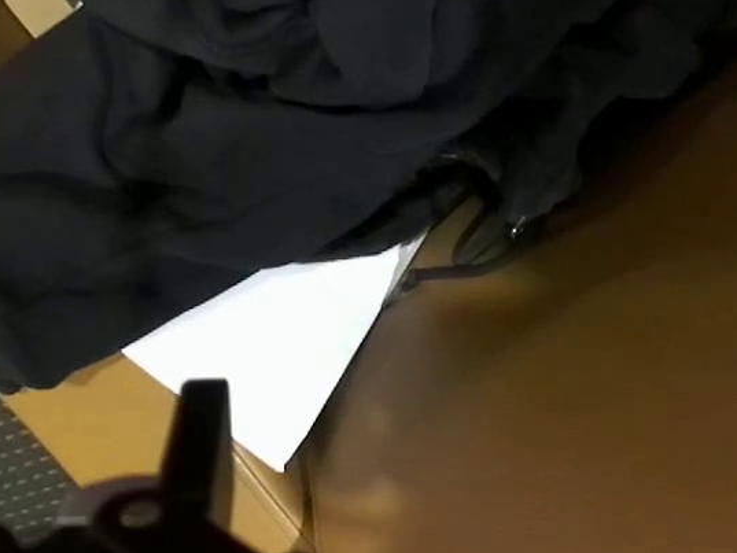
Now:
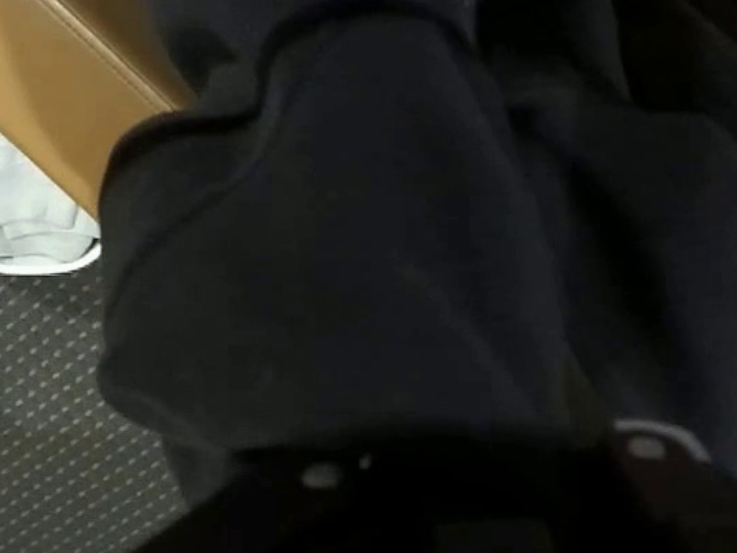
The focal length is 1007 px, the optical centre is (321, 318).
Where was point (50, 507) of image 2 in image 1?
out of view
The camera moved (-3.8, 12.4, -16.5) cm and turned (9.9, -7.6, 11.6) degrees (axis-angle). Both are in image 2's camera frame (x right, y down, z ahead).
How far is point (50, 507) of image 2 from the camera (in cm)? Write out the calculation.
In image 1: out of view, so can't triangulate
Depth by eye ~ 159.4 cm
